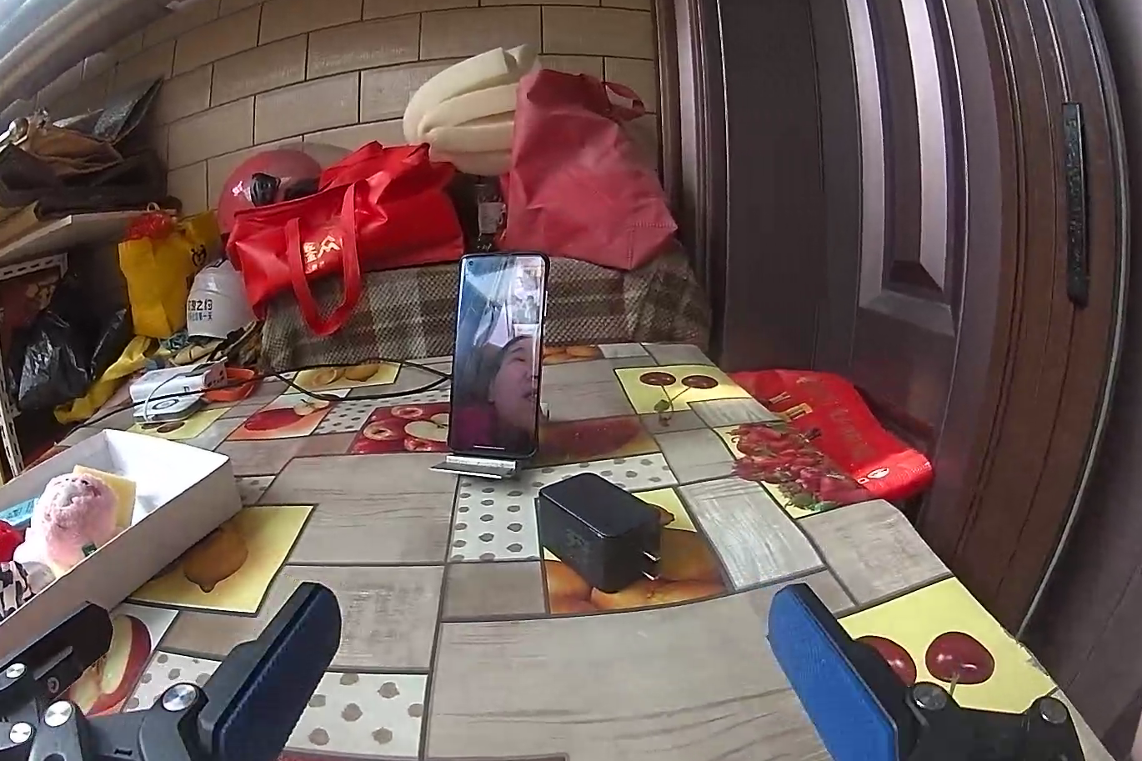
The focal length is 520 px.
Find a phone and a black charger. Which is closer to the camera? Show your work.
Phone: pixel (502, 287), depth ≈ 38.6 cm
Black charger: pixel (599, 528), depth ≈ 25.3 cm
Compare the depths: 25.3 < 38.6
Closer: black charger
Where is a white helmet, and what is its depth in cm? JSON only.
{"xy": [215, 310], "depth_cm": 81.6}
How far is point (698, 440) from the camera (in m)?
0.42
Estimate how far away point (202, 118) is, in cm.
85.9
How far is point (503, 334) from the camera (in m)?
0.39
